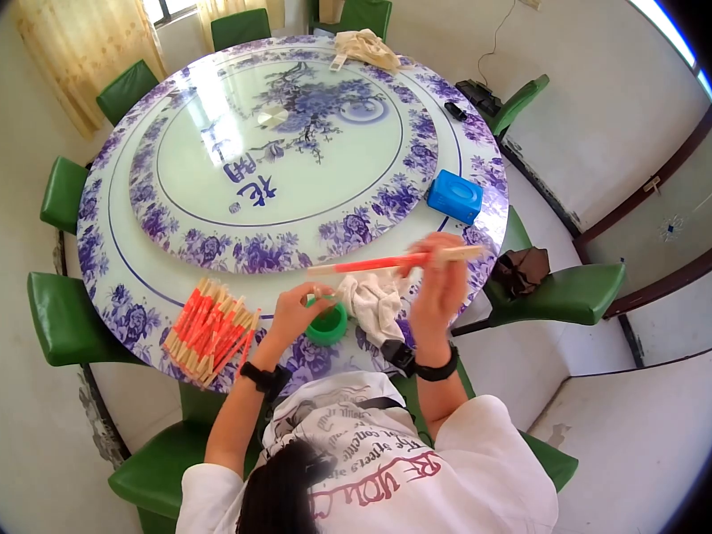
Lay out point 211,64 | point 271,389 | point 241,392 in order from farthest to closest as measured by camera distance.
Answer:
point 211,64 → point 271,389 → point 241,392

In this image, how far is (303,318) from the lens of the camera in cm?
44.6

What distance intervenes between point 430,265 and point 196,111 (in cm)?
258.0

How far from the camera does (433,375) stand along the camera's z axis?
32.8cm

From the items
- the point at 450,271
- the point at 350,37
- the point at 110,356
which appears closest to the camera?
the point at 450,271

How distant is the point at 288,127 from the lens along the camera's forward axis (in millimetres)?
805

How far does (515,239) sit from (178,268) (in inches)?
50.82

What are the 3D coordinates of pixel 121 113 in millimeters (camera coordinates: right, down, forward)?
(-1315, -906, 944)

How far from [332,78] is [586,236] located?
208.3 cm

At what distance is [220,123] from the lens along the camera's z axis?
6.370 feet

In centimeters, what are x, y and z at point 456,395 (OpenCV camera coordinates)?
(15.6, 19.2, 36.2)

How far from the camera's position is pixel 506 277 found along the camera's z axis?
1002mm

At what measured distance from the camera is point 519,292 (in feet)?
3.258

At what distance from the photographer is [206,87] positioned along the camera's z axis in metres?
1.731

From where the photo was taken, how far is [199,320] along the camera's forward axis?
0.572m

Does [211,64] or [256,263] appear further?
[211,64]

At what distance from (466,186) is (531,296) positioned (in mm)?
575

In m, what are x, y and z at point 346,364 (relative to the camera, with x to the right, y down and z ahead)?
(-0.019, 0.222, 0.601)

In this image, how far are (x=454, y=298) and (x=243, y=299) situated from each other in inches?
20.00

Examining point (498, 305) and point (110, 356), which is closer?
point (110, 356)

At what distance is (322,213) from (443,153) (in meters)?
0.480

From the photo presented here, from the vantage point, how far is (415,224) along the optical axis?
2.420ft

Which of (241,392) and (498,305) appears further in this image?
(498,305)
